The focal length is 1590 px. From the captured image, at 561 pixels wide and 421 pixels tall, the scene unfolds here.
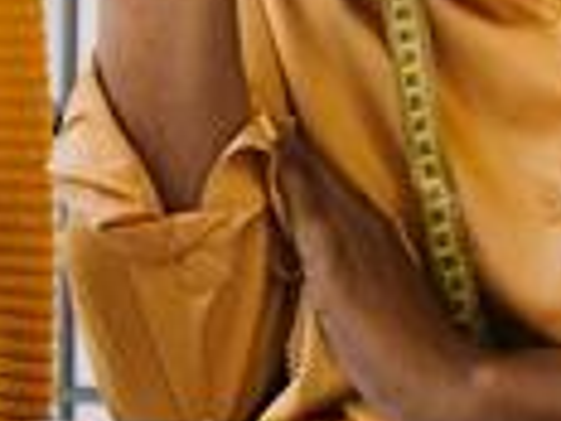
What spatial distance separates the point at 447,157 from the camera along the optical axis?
94 cm

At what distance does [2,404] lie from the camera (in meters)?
1.19

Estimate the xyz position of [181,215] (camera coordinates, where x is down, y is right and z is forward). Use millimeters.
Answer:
(3, -56, 920)

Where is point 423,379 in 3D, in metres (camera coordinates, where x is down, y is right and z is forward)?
(0.09, 0.07, 0.82)

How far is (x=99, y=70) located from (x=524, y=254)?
10.7 inches

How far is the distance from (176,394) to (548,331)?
0.22m

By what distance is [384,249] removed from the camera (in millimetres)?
886

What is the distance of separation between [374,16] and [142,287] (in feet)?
0.71

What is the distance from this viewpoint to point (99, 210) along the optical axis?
0.93m

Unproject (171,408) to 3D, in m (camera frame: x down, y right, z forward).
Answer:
(0.12, -0.06, 0.95)

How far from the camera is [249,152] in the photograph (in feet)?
3.00

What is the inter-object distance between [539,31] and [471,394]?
0.79 ft

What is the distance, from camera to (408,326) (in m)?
0.84

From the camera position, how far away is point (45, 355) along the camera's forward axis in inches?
48.2

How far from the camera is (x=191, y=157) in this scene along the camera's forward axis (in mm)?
923

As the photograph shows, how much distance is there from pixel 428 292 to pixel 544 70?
153mm

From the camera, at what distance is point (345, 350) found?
868mm
